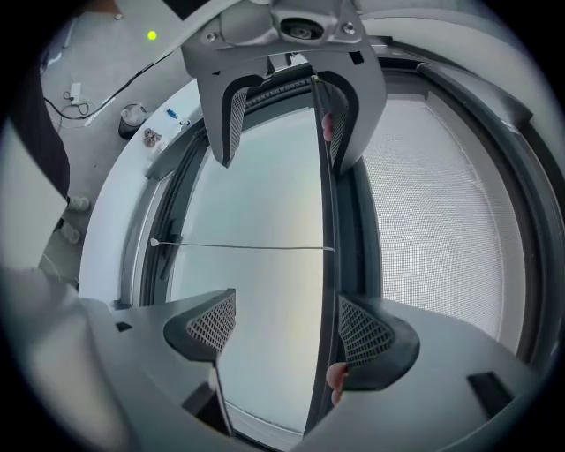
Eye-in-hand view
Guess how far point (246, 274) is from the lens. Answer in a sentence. The distance from the camera to point (246, 274) is 21.9 centimeters.
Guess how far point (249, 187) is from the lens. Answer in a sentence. The distance from the camera to point (249, 187) is 28.3 centimeters.
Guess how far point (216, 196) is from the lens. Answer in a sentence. The distance from the camera to point (216, 196) is 32.3 centimeters.
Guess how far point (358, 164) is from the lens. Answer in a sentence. The distance from the camera to point (358, 164) is 11.5 centimeters.
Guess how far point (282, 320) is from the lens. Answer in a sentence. The distance from the camera to point (282, 320) is 17.3 centimeters.
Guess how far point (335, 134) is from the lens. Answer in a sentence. The distance from the camera to point (335, 134) is 9.1 centimeters.
